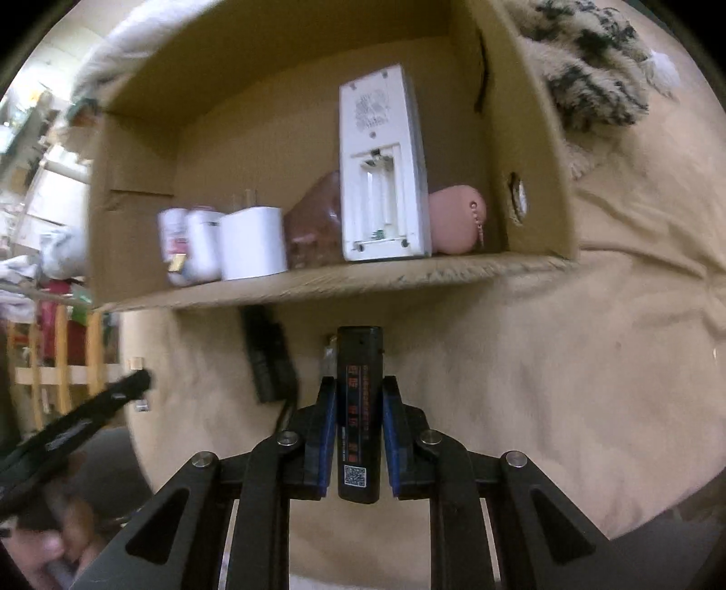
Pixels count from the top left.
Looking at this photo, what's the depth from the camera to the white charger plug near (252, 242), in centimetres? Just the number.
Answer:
14.7
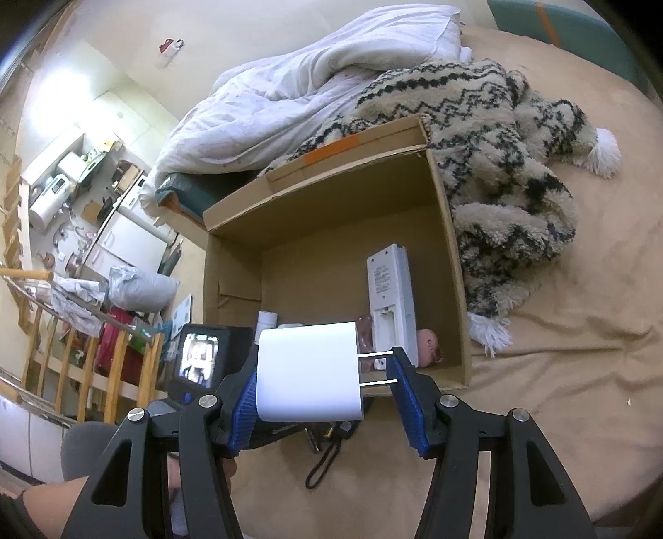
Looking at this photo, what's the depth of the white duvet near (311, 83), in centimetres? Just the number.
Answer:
53.2
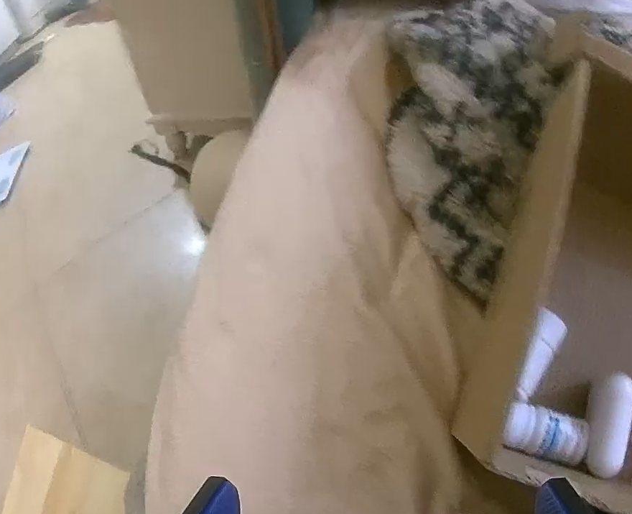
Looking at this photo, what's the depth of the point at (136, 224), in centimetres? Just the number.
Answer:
94.8
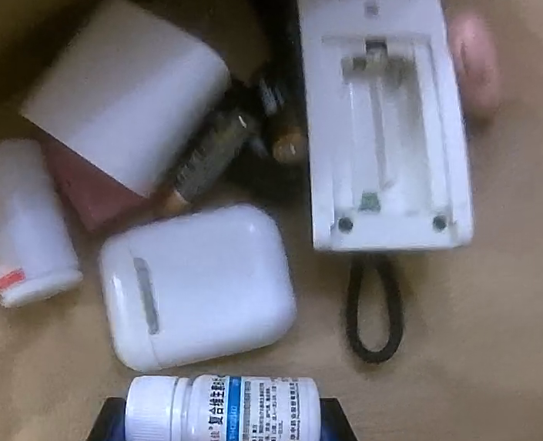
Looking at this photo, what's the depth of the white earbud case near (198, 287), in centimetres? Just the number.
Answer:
12.9
